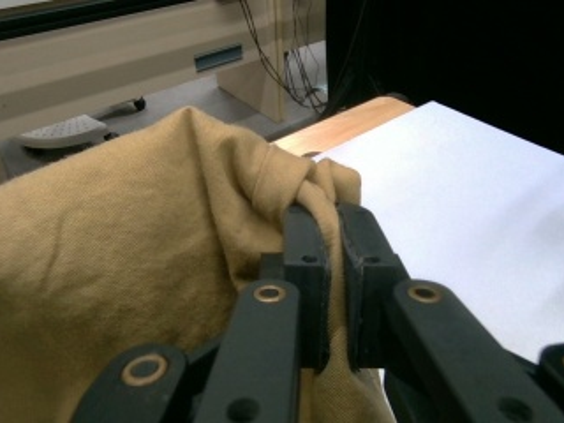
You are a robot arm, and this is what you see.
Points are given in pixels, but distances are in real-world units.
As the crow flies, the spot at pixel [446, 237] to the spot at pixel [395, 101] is 36.6 centimeters.
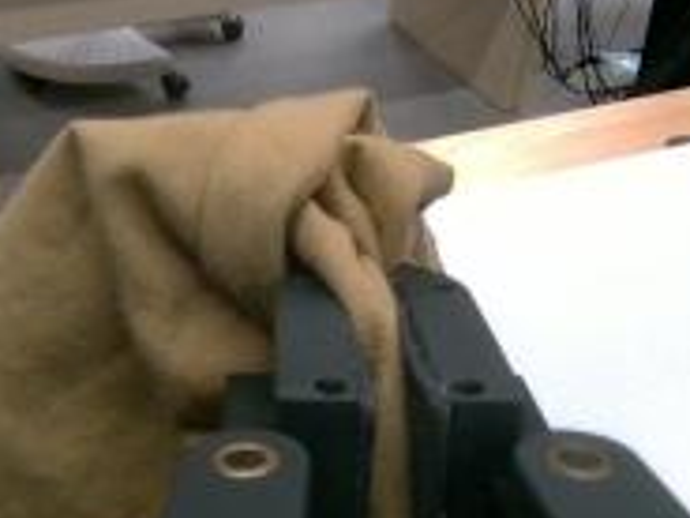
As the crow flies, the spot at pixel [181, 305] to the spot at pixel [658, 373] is 34.5 centimeters.
